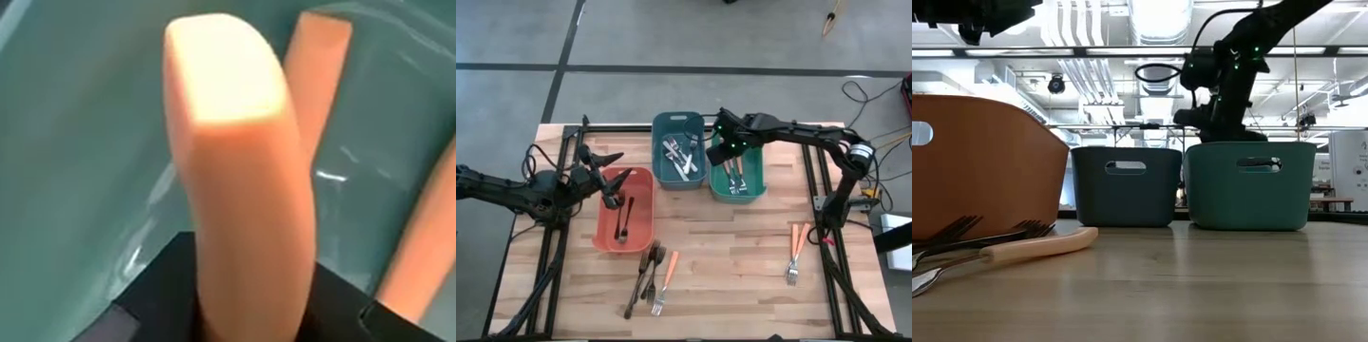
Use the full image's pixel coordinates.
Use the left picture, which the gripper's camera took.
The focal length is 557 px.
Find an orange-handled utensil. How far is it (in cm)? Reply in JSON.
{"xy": [237, 187], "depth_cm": 6.1}
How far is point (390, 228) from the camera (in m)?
0.19
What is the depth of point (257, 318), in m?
0.07
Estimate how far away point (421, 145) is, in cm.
18.7
